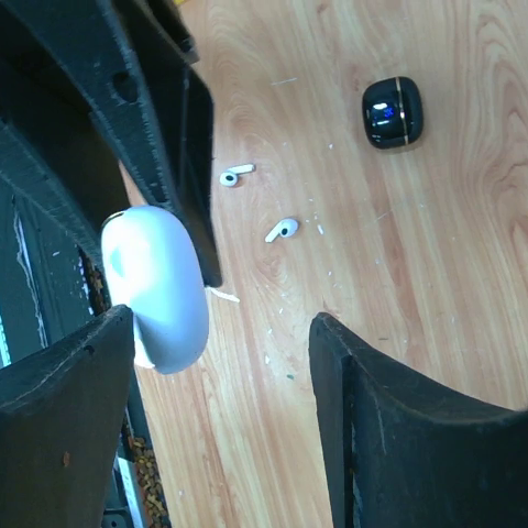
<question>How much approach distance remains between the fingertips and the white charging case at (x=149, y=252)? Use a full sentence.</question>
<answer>The along-axis distance from the fingertips to the white charging case works out to 0.8 cm.</answer>
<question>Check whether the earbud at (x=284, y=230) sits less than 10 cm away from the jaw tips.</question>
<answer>No</answer>
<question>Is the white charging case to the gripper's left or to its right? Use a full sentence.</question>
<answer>To reach the white charging case, the hand has to go left.</answer>
